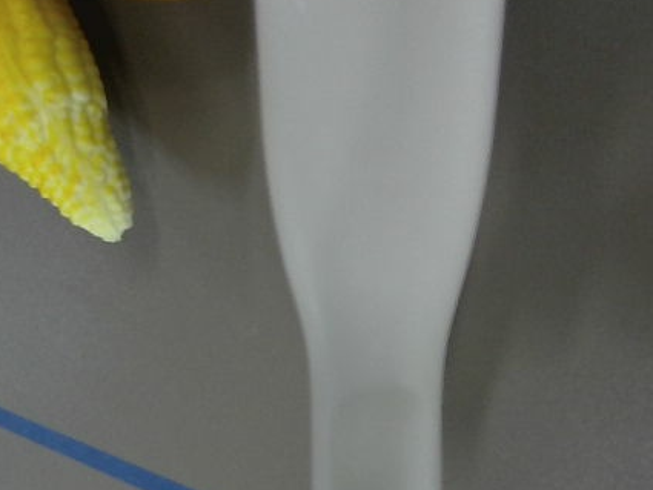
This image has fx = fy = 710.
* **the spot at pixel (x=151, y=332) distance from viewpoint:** 23.5 cm
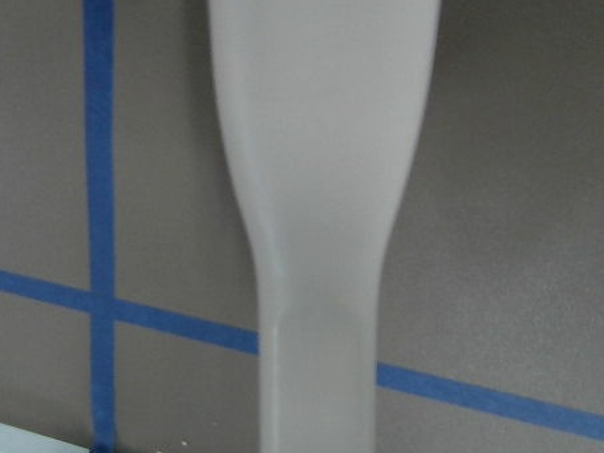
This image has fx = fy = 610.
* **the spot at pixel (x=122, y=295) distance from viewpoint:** 22.6 cm
